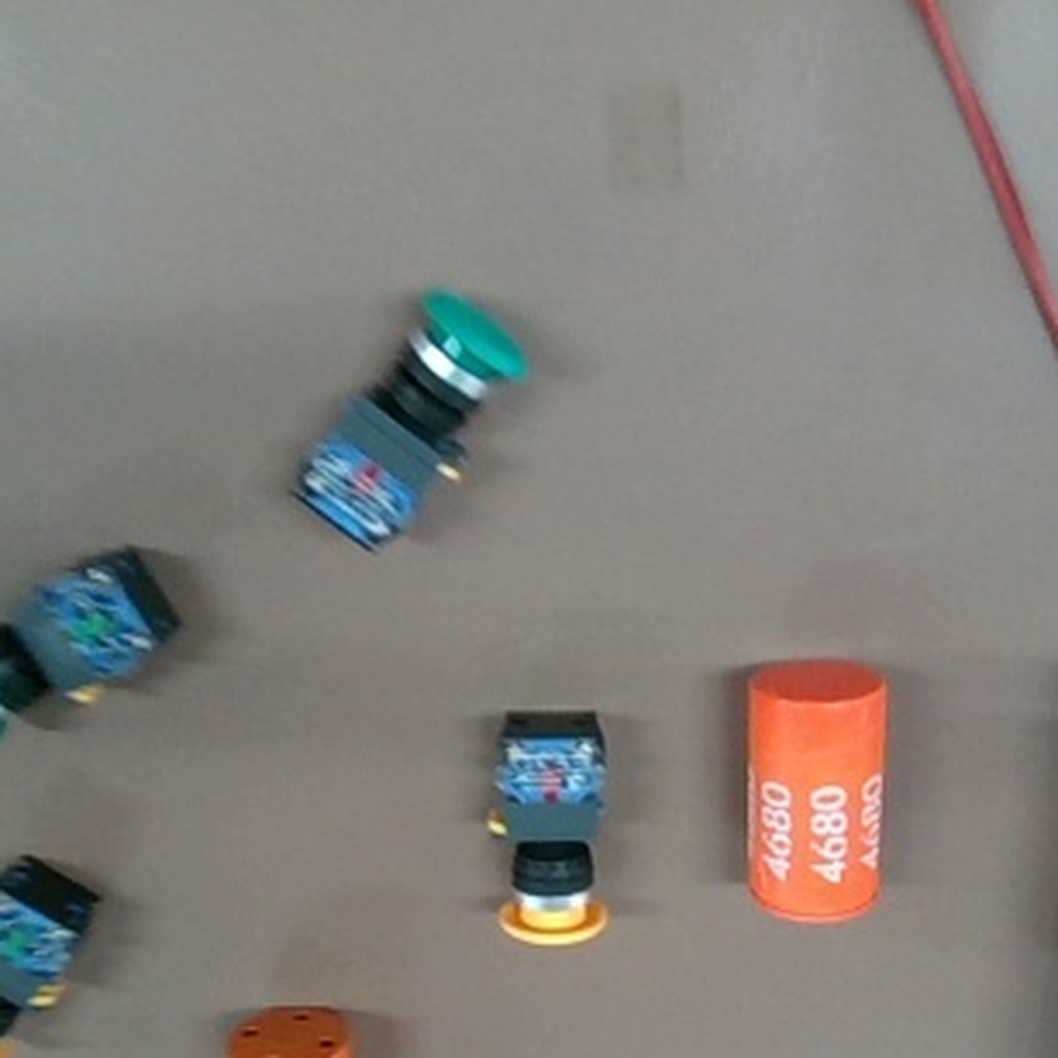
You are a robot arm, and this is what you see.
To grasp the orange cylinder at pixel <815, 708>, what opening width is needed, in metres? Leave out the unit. 0.04
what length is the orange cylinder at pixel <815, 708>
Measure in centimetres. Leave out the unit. 9
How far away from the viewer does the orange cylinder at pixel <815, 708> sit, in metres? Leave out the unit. 0.43
